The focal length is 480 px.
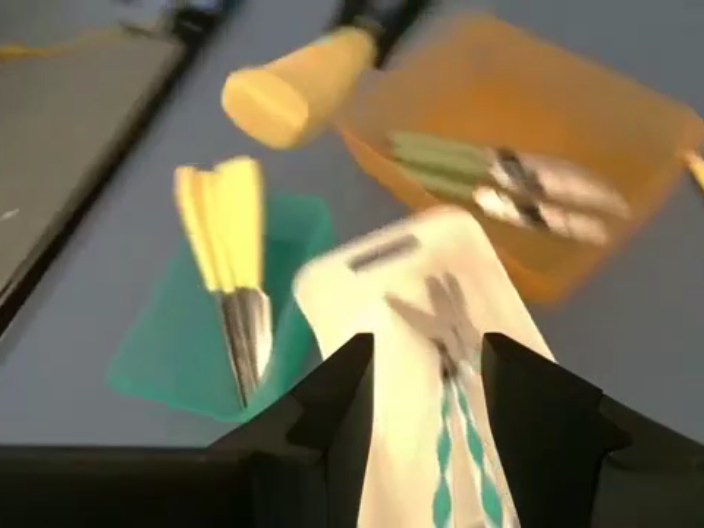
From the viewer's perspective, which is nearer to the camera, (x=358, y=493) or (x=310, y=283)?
(x=358, y=493)

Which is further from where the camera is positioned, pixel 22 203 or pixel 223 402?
pixel 22 203

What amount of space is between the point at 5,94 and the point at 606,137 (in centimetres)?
288.7

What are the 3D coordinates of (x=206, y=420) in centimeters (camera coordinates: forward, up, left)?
(39.7, -12.9, 12.0)

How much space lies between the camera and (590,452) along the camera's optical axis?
2.30 inches

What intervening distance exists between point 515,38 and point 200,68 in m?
0.410

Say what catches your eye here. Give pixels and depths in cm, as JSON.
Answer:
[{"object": "white tray", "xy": [440, 314], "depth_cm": 33.6}]

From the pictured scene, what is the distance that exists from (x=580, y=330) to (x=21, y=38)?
129.12 inches

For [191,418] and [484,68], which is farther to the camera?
[484,68]

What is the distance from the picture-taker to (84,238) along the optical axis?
0.541 metres

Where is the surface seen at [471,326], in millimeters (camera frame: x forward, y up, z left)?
(323, -43, -83)

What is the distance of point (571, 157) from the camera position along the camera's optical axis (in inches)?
16.83

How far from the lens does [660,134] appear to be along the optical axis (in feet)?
1.264

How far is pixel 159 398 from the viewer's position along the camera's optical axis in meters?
0.415

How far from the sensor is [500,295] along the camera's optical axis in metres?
0.308

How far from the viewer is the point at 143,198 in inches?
21.58

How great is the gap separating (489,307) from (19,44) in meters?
3.206

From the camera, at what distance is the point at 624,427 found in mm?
61
